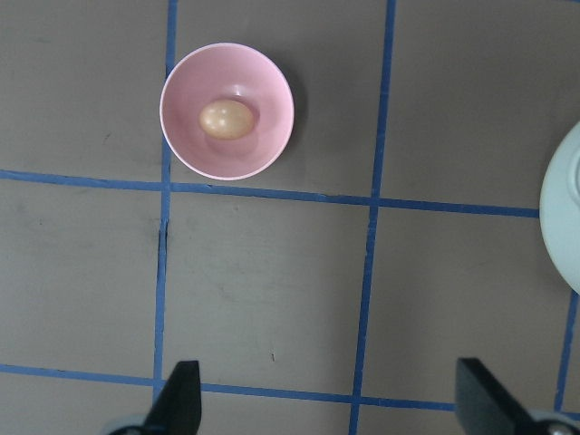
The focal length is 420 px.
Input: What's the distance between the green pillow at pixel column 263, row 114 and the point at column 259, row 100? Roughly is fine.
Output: No green pillow visible.
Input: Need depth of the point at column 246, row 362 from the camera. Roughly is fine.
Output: 50 cm.
